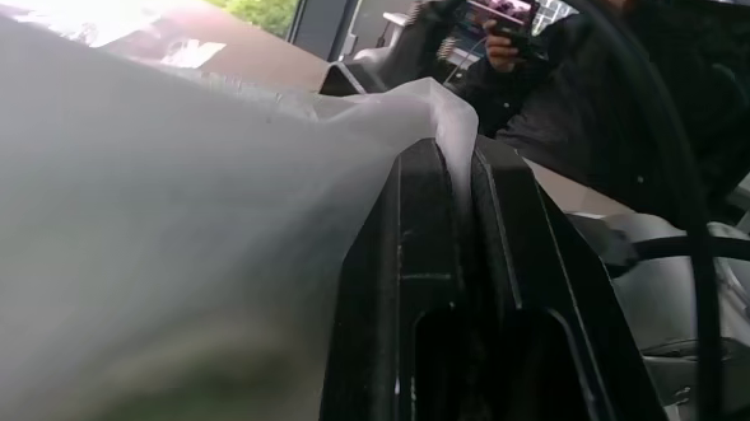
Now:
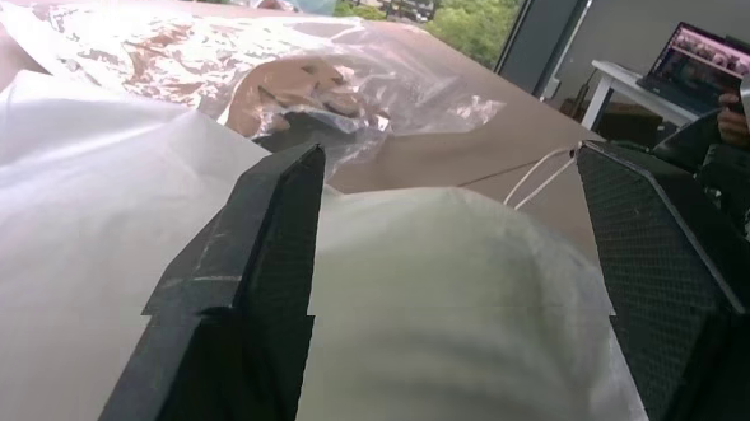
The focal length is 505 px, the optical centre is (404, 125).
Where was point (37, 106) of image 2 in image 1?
out of view
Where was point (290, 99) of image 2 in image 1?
out of view
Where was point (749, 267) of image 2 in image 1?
on the gripper
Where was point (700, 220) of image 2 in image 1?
on the gripper
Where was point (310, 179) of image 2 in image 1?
on the gripper
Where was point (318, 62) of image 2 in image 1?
out of view
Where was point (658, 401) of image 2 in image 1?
on the gripper
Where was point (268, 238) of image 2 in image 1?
on the gripper
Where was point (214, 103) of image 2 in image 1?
out of view
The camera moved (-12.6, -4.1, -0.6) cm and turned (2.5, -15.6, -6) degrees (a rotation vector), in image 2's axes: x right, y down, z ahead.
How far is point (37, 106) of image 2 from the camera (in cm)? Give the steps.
In image 1: out of view, so can't triangulate
Estimated depth ≈ 26.2 cm
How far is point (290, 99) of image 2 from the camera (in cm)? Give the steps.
In image 1: out of view, so can't triangulate
Estimated depth ≈ 36.1 cm
